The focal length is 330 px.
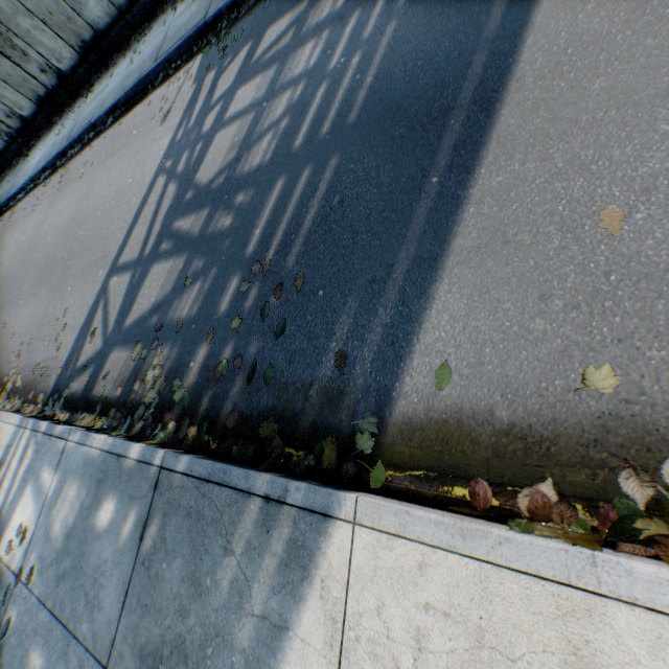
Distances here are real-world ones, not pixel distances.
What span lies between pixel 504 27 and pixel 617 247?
2149 millimetres

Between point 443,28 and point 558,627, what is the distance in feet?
13.8

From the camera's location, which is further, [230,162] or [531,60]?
[230,162]

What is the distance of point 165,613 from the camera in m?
2.26

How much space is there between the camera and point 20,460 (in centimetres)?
435

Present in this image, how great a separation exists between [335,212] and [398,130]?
88cm

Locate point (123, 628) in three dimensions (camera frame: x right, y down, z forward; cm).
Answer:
(-152, 213, 242)

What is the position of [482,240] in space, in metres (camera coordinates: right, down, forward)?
(0.94, -0.60, 2.13)

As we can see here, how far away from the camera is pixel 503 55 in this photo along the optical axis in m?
2.53

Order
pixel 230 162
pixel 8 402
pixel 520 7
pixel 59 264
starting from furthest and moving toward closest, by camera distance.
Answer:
pixel 59 264 → pixel 8 402 → pixel 230 162 → pixel 520 7

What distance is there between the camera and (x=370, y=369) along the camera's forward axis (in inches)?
89.0

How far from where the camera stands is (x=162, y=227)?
15.9ft

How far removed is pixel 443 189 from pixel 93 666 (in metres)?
4.32

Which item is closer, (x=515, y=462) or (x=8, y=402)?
(x=515, y=462)

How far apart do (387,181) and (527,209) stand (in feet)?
3.74

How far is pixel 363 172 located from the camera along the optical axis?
9.64 feet

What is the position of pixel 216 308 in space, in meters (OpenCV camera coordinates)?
(-1.21, -0.26, 3.45)

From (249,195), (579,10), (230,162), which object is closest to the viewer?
(579,10)

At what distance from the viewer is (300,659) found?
1701 mm

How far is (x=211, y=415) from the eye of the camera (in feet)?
9.71

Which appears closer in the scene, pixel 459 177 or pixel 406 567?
pixel 406 567

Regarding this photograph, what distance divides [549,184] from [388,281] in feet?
3.68

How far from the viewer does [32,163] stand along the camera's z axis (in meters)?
12.6
